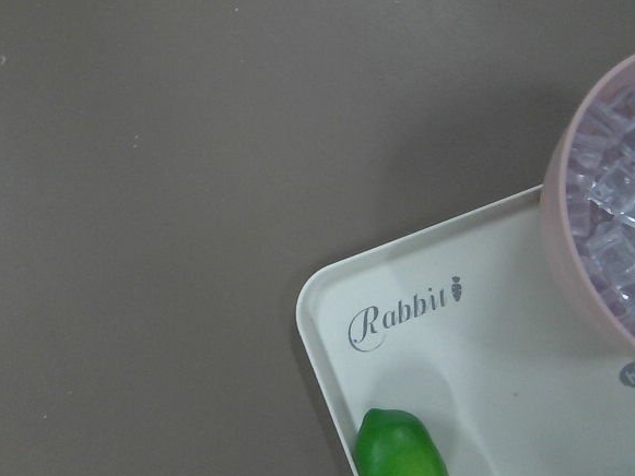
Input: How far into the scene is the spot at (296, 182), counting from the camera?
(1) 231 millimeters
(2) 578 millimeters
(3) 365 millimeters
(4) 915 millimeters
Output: 3
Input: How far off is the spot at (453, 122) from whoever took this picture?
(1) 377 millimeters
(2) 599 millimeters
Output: 1
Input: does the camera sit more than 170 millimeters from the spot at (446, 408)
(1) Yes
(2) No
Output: 1
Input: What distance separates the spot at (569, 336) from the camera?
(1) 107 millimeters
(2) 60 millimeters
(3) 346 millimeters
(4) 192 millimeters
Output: 3
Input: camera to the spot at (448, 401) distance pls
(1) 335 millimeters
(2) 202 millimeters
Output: 1
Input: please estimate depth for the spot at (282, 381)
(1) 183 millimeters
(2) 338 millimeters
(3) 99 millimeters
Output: 2
